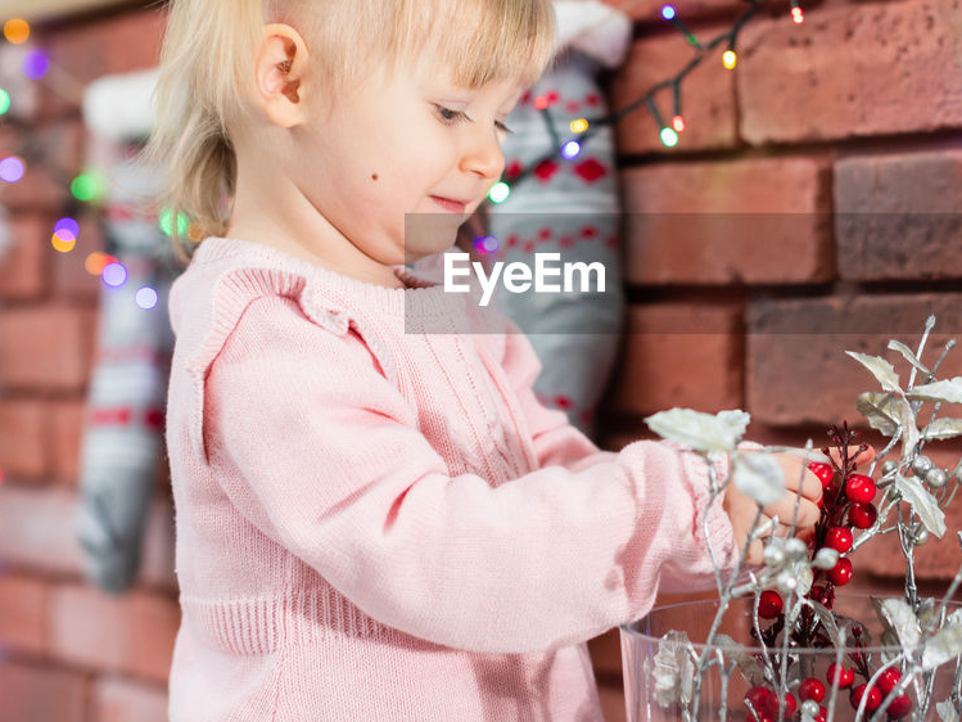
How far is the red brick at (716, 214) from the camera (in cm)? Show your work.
Edges: (626, 230), (832, 218)
True size ≈ 14.7 cm
Size in pixels = √((832 - 626)² + (230 - 218)²) = 206 px
Focal length ≈ 1540 px
Distance = focal length × true size / size in pixels = 1540 × 14.7 / 206 = 109.9 cm
